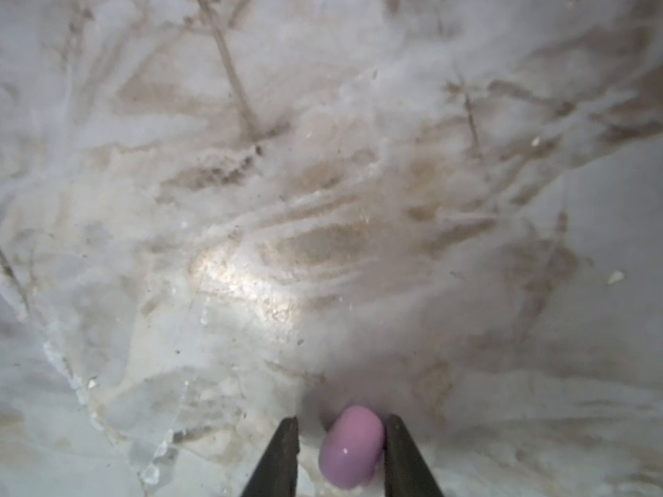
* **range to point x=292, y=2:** 7.5 centimetres
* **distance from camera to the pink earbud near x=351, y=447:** 8.9 centimetres
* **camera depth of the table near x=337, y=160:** 8.1 centimetres
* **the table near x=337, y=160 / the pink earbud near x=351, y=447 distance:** 7.1 centimetres
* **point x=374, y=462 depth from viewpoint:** 9.0 centimetres
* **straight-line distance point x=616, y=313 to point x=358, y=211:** 6.8 centimetres
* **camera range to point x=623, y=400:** 8.3 centimetres
